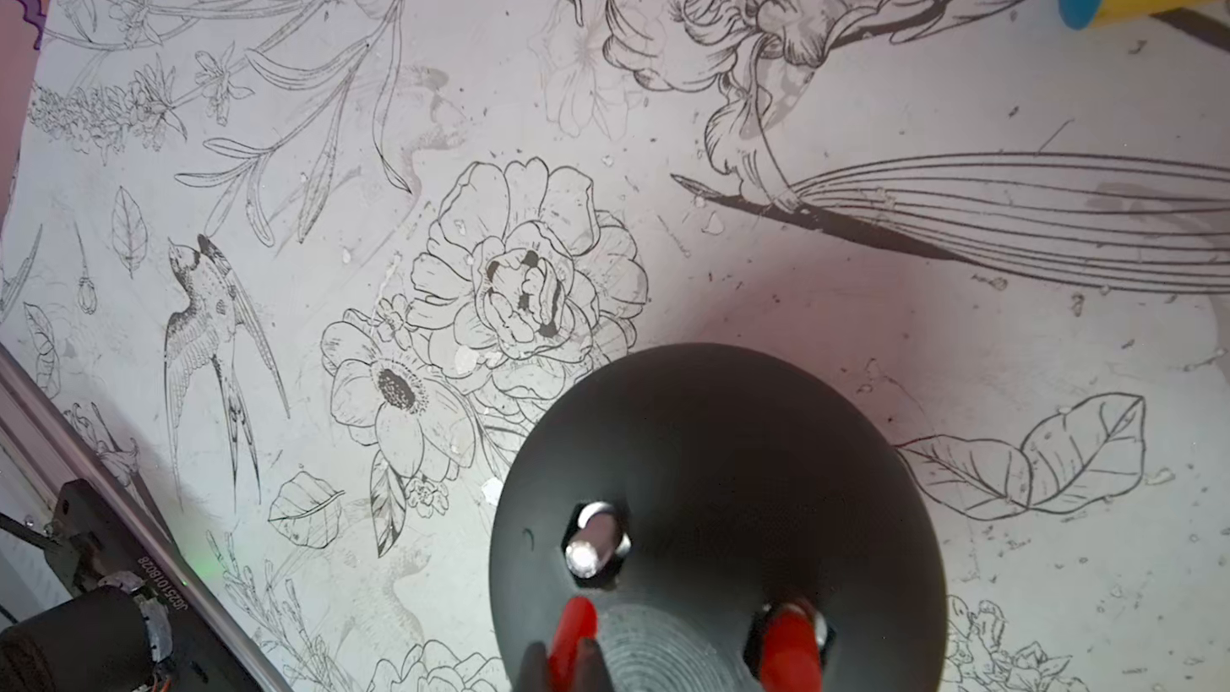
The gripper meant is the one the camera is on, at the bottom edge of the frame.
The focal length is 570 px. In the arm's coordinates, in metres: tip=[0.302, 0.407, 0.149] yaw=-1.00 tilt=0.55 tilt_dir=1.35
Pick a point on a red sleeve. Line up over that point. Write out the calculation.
Red sleeve: pixel (570, 631)
Where the gripper would land: (602, 614)
Error right in the image ≈ 0.000 m
Error up in the image ≈ 0.006 m (as if seen from straight overhead; perspective puts the point's pixel below the landing spot)
Image right, in the arm's axes = (cos(yaw), sin(yaw)) = (cos(-1.00), sin(-1.00)) = (0.540, -0.841)
Image up, in the arm's axes = (-sin(yaw), cos(yaw)) = (0.841, 0.540)
Move = error right × image right + error up × image up = 0.000 × (0.540, -0.841) + 0.006 × (0.841, 0.540) = (0.005, 0.003) m
New position = tip + move = (0.302, 0.407) + (0.005, 0.003) = (0.307, 0.410) m
Distance to move = √(0.005² + 0.003²) = 0.006 m
Already lined up (within 0.02 m)? 0.006 < 0.02, so yes
